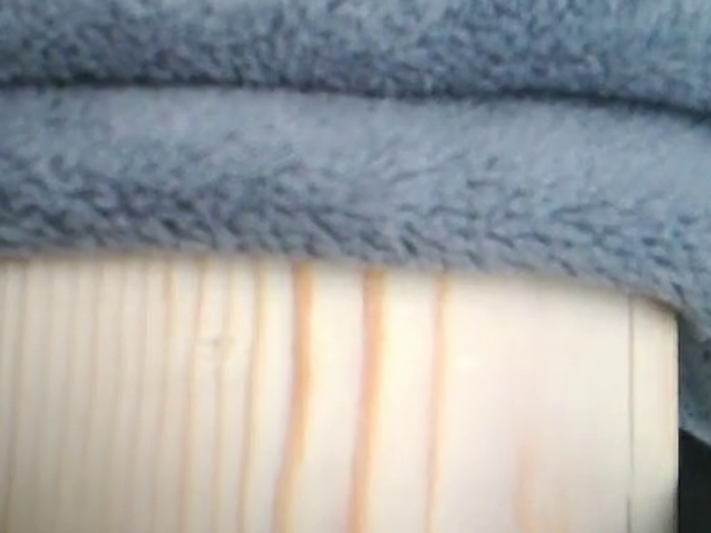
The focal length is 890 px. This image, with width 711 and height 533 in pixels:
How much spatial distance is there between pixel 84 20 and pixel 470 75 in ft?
0.12

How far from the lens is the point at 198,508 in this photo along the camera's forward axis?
8.4cm

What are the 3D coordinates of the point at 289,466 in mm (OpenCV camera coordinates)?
(-6, 19, 84)

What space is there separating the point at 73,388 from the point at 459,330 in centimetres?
3.8

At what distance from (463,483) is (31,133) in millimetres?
54

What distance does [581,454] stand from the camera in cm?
9.0

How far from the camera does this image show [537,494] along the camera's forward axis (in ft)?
0.29

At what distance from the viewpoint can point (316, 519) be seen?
0.08 metres

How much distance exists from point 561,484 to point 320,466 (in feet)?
0.08

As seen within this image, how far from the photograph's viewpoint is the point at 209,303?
0.09 m

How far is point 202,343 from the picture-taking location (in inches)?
3.33

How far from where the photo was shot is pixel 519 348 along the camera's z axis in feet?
0.29

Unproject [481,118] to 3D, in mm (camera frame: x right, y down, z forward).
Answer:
(12, -14, 87)

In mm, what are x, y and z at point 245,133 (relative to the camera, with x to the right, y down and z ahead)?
(-10, -13, 84)

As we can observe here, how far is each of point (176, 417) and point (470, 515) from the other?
29 millimetres

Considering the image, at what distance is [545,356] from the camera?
8.8 centimetres

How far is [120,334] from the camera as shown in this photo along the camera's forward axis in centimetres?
8.6
